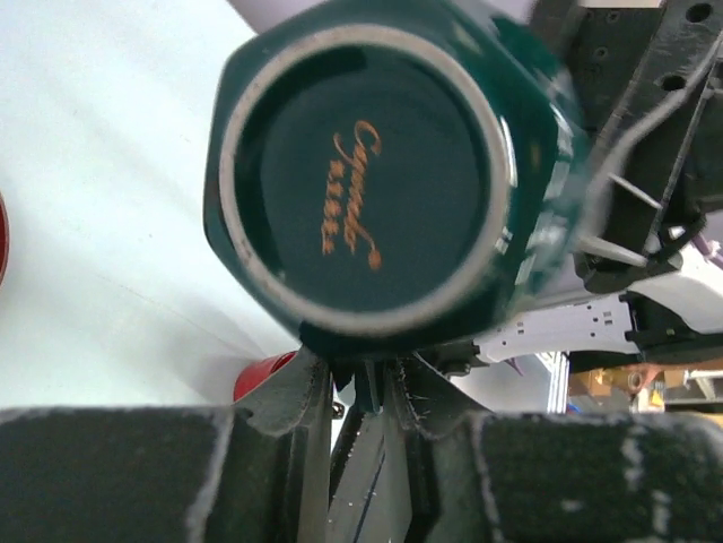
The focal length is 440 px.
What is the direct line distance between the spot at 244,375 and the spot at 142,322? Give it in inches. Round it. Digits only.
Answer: 5
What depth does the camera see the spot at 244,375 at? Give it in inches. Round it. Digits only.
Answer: 20
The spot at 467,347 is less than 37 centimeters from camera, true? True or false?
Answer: False
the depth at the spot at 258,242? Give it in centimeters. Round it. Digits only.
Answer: 9
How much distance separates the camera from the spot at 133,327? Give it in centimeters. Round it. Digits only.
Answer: 45
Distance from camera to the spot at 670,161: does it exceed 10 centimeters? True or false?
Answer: True
